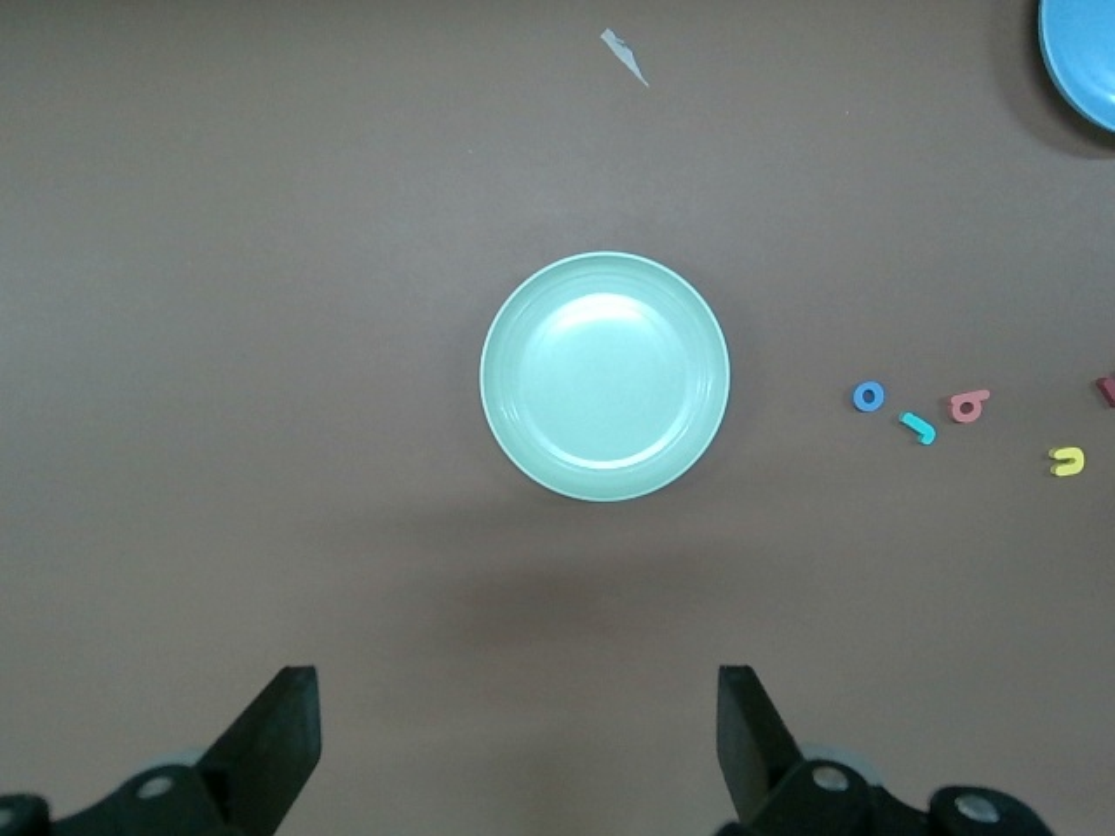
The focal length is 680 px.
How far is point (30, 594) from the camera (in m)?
0.585
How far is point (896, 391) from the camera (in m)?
0.559
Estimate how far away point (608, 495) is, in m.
0.547
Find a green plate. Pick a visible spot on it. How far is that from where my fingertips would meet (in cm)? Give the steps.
Where the fingertips would meet: pixel (520, 680), depth ≈ 16.4 cm
Green plate: pixel (605, 352), depth ≈ 55.3 cm
Ahead = object depth − fingertip depth = 55.3 − 16.4 = 38.9 cm
Right of the fingertips ≈ 4.5 cm
Down from the fingertips ≈ -12.2 cm
Total distance = √(ahead² + right² + down²) = √(38.9² + 4.5² + (-12.2)²) = 41.0 cm
